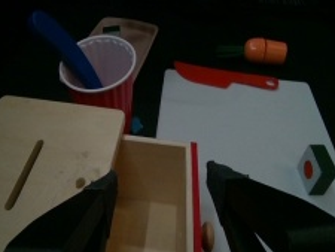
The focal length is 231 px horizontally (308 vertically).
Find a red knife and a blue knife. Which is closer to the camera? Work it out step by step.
Red knife: pixel (222, 78), depth: about 41.4 cm
Blue knife: pixel (51, 33), depth: about 25.5 cm
Depths: 25.5 < 41.4
Answer: blue knife
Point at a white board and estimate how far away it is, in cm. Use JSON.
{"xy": [245, 126], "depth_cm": 35.3}
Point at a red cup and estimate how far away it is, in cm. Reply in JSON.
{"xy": [95, 60], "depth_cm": 31.9}
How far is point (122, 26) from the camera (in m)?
0.53
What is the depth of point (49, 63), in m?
0.46
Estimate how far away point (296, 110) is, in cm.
36.7
